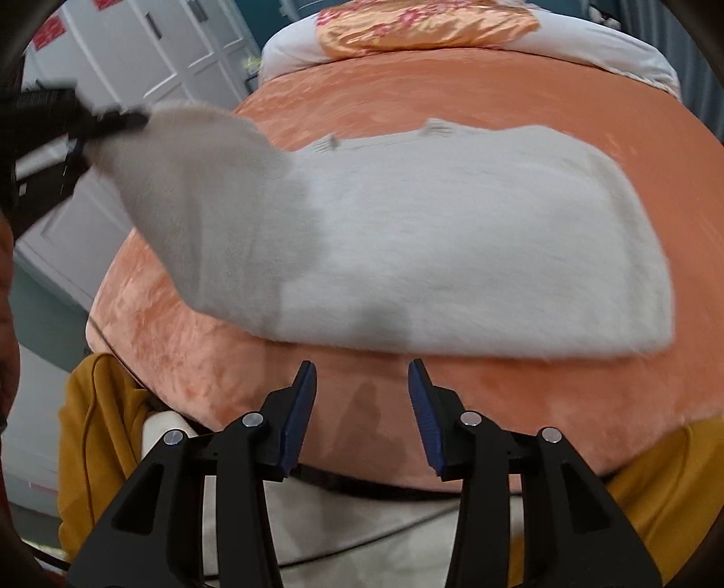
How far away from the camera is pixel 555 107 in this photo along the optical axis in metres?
0.284

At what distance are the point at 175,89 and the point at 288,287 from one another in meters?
1.593

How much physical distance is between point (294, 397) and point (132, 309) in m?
0.358

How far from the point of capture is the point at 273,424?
7.7cm

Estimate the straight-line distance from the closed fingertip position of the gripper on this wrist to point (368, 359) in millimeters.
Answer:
52

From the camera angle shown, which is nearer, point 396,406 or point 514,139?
point 396,406

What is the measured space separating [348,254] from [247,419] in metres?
0.127

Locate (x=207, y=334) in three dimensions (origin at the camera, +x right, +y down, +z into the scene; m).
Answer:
(-0.143, 0.036, 0.231)

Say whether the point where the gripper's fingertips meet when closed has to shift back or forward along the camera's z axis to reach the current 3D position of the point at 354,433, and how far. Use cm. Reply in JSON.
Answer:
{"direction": "forward", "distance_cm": 3.1}

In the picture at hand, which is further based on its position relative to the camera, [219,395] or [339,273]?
[219,395]

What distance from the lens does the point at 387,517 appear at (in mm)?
130

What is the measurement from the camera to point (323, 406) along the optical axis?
0.174m

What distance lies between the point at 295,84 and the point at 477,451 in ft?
3.103

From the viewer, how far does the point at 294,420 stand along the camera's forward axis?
0.266 feet

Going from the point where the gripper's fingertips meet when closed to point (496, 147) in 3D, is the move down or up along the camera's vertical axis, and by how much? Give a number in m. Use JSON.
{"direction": "up", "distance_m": 0.192}

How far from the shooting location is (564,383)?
0.436 ft

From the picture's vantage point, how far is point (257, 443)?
69 millimetres

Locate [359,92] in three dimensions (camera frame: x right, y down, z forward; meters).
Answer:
(-0.004, -0.412, 0.458)

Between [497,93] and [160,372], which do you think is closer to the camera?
[160,372]

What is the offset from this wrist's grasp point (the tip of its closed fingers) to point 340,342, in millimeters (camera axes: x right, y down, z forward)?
(-15, -7, 47)

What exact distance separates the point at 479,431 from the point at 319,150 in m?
0.350

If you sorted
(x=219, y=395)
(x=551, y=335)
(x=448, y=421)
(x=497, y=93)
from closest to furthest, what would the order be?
(x=448, y=421)
(x=551, y=335)
(x=219, y=395)
(x=497, y=93)

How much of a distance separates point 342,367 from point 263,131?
1.684 feet

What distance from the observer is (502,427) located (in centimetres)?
13.6

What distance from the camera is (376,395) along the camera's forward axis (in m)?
0.168

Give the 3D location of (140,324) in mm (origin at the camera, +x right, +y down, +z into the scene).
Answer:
(-281, 37, 272)

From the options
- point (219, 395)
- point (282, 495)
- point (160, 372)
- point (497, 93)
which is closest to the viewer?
point (282, 495)
